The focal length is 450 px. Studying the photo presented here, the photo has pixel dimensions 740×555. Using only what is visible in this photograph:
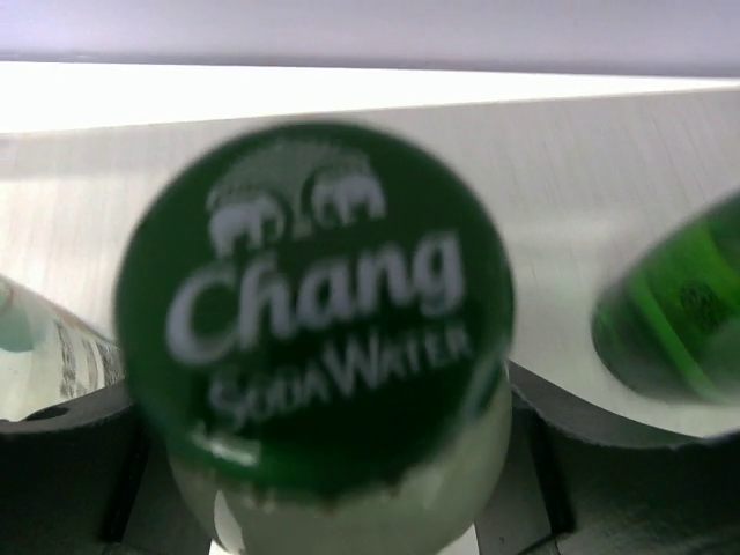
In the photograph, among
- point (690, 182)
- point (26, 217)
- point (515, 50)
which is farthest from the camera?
point (515, 50)

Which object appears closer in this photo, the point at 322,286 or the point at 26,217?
the point at 322,286

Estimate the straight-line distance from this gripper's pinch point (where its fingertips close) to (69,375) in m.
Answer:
0.079

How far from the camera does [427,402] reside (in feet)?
0.215

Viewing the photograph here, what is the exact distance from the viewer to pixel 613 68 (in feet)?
1.075

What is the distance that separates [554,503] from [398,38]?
313mm

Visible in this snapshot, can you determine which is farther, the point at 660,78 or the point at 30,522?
the point at 660,78

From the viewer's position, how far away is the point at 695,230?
5.77 inches

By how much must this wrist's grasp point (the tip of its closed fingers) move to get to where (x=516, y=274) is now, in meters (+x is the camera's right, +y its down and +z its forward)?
(0.075, -0.020, 0.061)

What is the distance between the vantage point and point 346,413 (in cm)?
6.4

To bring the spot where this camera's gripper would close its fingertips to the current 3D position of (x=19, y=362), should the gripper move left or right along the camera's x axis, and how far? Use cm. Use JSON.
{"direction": "left", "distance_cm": 7.2}

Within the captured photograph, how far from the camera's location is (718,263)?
13.2 cm

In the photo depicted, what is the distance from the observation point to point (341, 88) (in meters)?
0.324

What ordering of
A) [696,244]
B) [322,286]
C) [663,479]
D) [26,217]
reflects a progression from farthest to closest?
[26,217]
[696,244]
[322,286]
[663,479]

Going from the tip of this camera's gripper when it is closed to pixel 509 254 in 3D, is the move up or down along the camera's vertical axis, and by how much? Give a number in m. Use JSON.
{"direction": "up", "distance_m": 0.030}

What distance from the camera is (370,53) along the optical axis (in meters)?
0.318

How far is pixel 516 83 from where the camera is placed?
12.97 inches

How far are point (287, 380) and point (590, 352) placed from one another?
17.2cm

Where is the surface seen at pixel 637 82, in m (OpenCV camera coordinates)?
(0.200, -0.147, 0.332)

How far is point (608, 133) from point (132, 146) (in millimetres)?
251

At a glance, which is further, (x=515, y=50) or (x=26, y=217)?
(x=515, y=50)

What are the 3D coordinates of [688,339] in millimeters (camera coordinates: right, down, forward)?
(104, 19, 146)

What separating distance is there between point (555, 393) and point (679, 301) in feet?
0.286

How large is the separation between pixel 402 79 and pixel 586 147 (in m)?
0.148

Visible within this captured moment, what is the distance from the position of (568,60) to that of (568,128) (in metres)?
0.115

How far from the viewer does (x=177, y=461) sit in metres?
0.075

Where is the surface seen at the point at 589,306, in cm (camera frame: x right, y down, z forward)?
(10.1, 1.2, 20.5)
